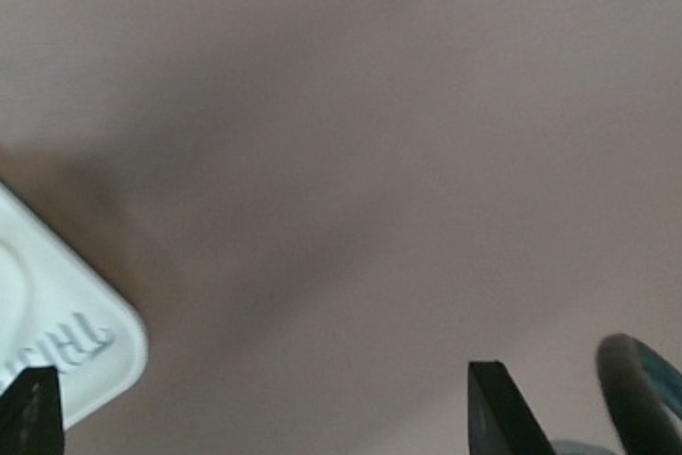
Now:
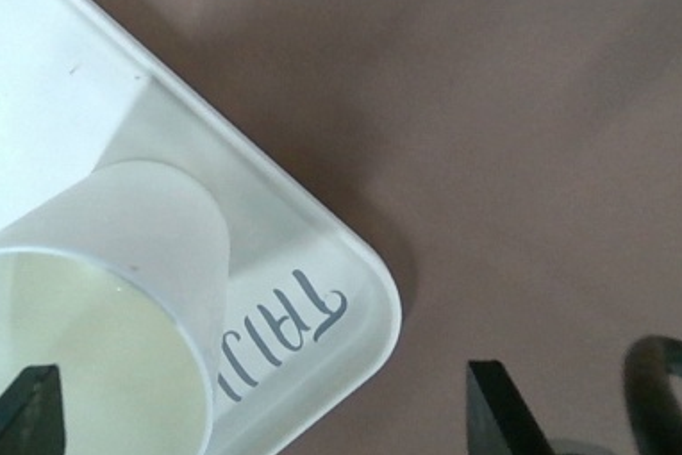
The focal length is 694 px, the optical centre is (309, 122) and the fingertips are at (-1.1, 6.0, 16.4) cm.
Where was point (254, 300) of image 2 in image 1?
[44, 328]
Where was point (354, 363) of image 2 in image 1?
[114, 378]
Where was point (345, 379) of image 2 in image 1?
[102, 391]
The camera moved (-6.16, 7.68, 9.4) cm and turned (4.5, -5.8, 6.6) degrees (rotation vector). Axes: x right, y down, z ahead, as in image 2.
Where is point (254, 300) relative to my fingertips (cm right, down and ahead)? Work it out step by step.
Same point in image 1: (44, 328)
Lens distortion: small
Corrected for the turn = (44, 328) rotated by (-4.5, 5.8, -6.6) degrees = (144, 407)
Disparity in x = 144 − 254 = -110 px
Pixels from centre = 144 − 309 = -165 px
Depth = (focal length × move right − pixels from centre × move ahead) / disparity = (694 × (-6.16) − (-165) × 9.4) / (-110) = (-4275.04 − (-1551)) / (-110) = -2724.04 / (-110) = 24.8 cm
Right of the camera = (x − centre x) × depth / focal length = (254 − 309) × 24.8 / 694 = -2.0 cm
Down from the camera = (y − centre y) × depth / focal length = (300 − 122) × 24.8 / 694 = 6.4 cm
From the fingertips = (right, down, depth) − fingertips = (-2.0, 6.4, 24.8) − (-1.1, 6.0, 16.4) = (-0.9, 0.4, 8.4) cm
Between the fingers? no
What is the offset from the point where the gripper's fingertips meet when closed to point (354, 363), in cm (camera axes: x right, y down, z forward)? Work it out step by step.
Same point in image 1: (114, 378)
Lens distortion: small
Corrected for the turn = (114, 378) rotated by (-4.5, 5.8, -6.6) degrees = (217, 453)
Disparity in x = 217 − 354 = -137 px
Pixels from centre = 217 − 309 = -92 px
Depth = (focal length × move right − pixels from centre × move ahead) / disparity = (694 × (-6.16) − (-92) × 9.4) / (-137) = (-4275.04 − (-864.8)) / (-137) = -3410.24 / (-137) = 24.9 cm
Right of the camera = (x − centre x) × depth / focal length = (354 − 309) × 24.9 / 694 = 1.6 cm
Down from the camera = (y − centre y) × depth / focal length = (363 − 122) × 24.9 / 694 = 8.6 cm
From the fingertips = (right, down, depth) − fingertips = (1.6, 8.6, 24.9) − (-1.1, 6.0, 16.4) = (2.7, 2.6, 8.5) cm
Between the fingers? no
